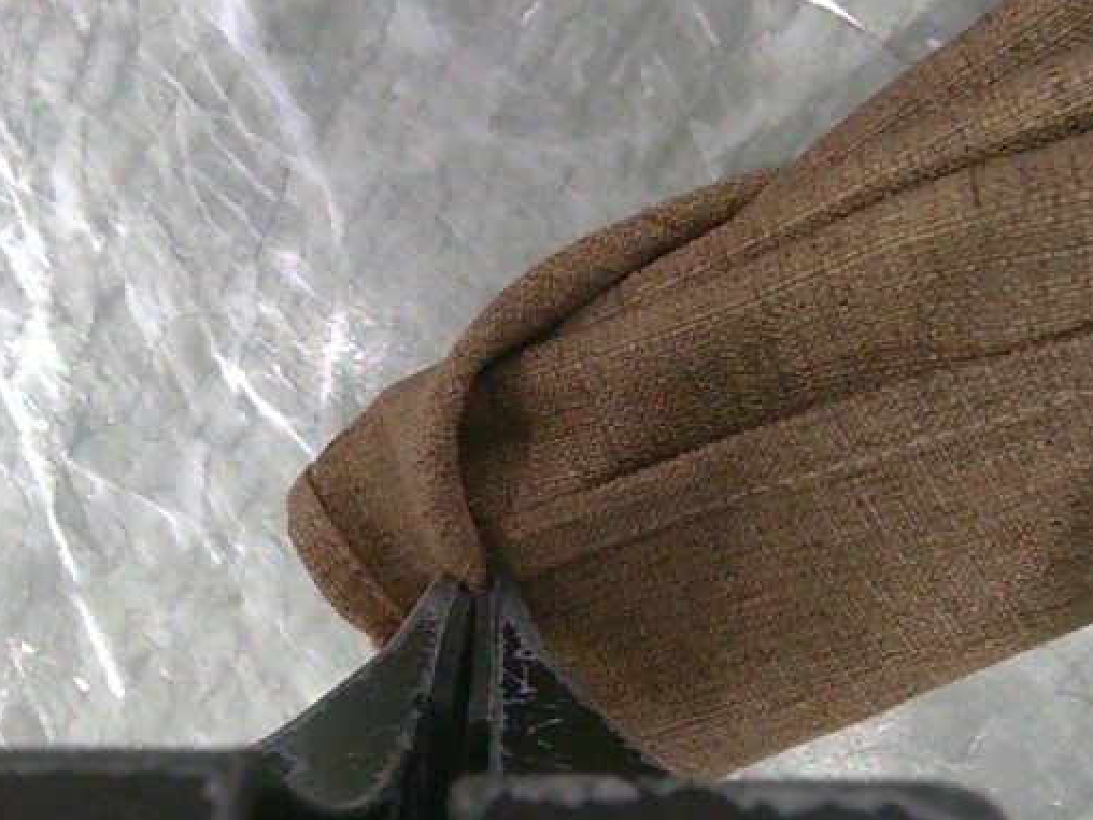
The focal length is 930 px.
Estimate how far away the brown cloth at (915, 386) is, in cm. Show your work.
Actual size ≈ 7.8 cm
Edge pixels: (820, 142), (1019, 651)
Size in pixels = sqrt((1019 - 820)^2 + (651 - 142)^2) = 547 px
Distance = focal length * actual size / size in pixels = 930 * 7.8 / 547 = 13.3 cm
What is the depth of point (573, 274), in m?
0.136
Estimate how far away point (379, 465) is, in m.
0.153
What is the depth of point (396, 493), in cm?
15.3
